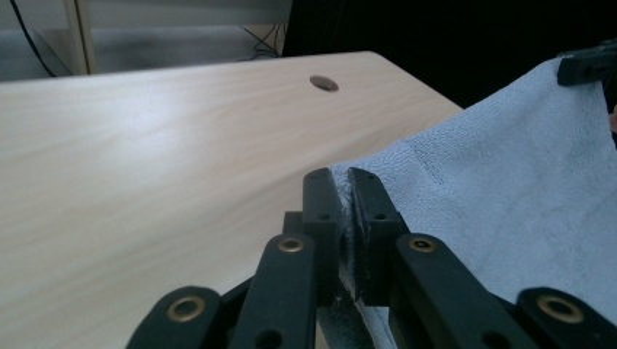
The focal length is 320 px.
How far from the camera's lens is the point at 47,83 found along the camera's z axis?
31.9 centimetres

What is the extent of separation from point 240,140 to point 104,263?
0.177 m

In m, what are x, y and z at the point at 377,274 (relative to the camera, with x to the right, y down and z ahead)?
(0.018, 0.026, 0.081)

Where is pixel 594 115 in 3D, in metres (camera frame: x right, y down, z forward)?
(0.249, -0.051, 0.271)

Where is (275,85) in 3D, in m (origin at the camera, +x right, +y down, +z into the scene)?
(-0.045, -0.129, 0.455)

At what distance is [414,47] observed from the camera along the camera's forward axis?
4.077 ft

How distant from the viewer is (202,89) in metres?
0.393

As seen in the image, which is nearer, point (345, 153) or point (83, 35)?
point (345, 153)

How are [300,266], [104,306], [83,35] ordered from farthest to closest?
[83,35] → [104,306] → [300,266]

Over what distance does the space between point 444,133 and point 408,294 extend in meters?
0.161

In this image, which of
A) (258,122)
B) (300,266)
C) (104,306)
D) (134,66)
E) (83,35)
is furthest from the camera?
(134,66)

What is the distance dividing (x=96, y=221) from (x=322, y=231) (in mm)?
217

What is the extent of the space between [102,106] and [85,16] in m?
1.162

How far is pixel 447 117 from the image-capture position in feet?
1.831

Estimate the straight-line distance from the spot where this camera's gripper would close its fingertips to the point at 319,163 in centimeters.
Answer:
24.3

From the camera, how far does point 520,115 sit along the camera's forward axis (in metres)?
0.237

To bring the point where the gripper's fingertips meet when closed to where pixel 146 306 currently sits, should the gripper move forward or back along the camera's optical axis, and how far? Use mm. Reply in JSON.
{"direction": "forward", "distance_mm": 86}

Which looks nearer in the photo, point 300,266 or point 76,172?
point 300,266

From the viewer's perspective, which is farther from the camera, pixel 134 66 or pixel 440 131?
pixel 134 66

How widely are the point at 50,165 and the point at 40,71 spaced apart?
4.506 feet

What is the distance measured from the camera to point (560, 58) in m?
0.262

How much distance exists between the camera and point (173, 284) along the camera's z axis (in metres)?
0.213

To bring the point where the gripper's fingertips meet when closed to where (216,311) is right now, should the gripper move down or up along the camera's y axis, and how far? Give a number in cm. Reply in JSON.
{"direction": "down", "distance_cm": 1.8}

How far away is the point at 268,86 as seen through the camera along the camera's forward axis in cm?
44.5

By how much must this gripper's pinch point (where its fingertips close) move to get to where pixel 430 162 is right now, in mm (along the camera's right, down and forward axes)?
(63, -14, 77)

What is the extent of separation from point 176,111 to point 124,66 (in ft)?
4.662

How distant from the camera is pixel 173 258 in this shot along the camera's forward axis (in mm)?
226
